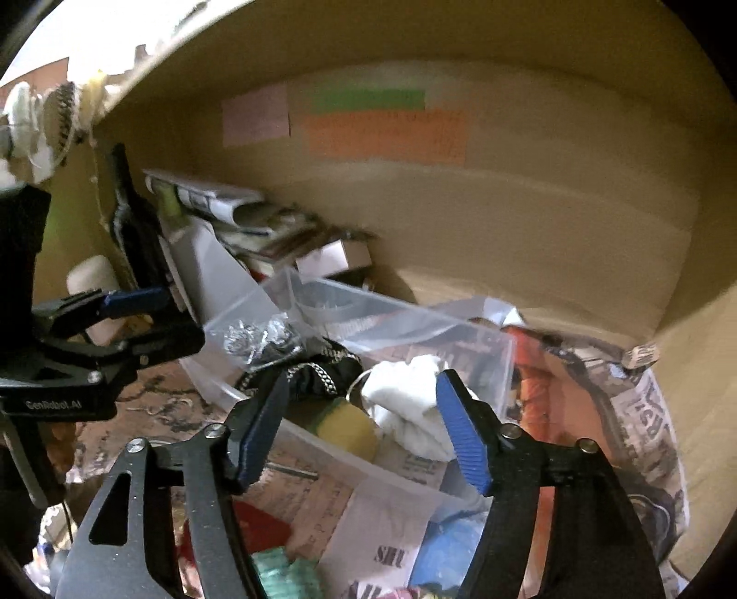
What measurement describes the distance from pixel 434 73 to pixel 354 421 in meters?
0.339

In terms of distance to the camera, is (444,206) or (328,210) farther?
(328,210)

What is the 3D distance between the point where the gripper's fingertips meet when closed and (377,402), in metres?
0.106

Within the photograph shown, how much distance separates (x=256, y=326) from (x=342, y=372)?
3.60 inches

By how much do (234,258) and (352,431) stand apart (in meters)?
0.261

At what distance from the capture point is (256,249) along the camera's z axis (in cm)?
30.9

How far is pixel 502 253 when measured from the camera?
30.4 centimetres

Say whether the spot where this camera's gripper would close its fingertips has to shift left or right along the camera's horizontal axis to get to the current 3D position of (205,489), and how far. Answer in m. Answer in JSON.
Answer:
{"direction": "left", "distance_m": 0.038}

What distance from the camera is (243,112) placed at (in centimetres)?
34.2

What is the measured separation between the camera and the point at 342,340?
1.081ft

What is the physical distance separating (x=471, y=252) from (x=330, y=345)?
0.198 meters

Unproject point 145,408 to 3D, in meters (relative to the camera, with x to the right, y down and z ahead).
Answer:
(-0.245, 0.117, 0.237)

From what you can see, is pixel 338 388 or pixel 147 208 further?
pixel 147 208

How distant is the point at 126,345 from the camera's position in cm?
9.9

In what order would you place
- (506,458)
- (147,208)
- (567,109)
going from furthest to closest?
(147,208), (567,109), (506,458)

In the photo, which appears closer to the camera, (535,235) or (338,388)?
(338,388)

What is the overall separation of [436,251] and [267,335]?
0.735ft

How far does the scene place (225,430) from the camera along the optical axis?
7.2 centimetres

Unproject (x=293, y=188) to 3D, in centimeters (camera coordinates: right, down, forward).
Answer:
(-10.1, -17.2, 38.6)

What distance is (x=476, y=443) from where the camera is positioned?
7.2 centimetres

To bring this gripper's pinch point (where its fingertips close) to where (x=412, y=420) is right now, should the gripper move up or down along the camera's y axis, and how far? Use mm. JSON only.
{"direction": "down", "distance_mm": 44}

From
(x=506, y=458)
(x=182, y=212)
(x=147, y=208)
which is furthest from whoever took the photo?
(x=182, y=212)

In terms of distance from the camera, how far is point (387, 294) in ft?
1.346

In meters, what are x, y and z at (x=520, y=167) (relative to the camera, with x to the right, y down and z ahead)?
(0.168, -0.147, 0.242)

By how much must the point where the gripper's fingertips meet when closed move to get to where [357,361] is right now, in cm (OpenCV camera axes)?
(-0.5, 1.6, 13.8)

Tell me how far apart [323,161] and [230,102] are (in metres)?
0.210

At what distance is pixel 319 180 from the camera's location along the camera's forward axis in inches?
14.21
